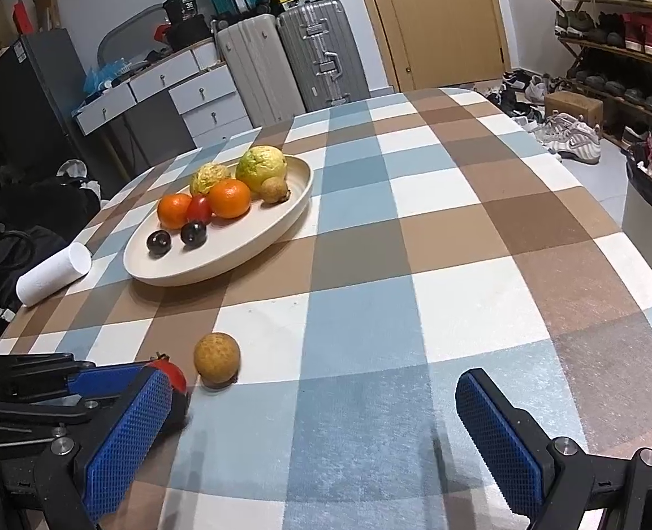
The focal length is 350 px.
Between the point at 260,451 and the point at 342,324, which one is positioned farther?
the point at 342,324

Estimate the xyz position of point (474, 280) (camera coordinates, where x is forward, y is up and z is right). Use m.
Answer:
(0.190, -0.008, 0.087)

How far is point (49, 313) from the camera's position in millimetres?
320

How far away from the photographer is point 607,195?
83.8cm

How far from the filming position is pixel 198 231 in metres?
0.30

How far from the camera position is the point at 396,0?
5.548 feet

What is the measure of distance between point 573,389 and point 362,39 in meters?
2.30

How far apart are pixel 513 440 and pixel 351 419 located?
0.293 ft

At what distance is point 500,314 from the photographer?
16.6 centimetres

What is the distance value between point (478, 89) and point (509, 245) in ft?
7.24

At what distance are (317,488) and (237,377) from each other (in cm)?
8.2

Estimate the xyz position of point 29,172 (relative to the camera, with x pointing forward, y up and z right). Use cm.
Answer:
(166.1, 66.2, -200.8)

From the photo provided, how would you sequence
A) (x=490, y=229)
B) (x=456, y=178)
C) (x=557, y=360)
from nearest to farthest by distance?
(x=557, y=360), (x=490, y=229), (x=456, y=178)

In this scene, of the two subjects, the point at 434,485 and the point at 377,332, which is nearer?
the point at 434,485

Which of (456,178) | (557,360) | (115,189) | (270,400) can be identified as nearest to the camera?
(557,360)

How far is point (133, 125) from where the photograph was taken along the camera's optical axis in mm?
2036

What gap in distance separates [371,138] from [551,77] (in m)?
1.87

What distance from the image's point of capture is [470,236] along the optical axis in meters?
0.22

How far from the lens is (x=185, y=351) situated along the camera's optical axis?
0.21 meters

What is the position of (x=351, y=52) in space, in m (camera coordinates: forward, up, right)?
(1.500, 1.062, 0.135)

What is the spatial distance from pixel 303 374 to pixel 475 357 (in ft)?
0.29

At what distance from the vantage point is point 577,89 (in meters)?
1.11

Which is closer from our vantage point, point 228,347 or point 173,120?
point 228,347
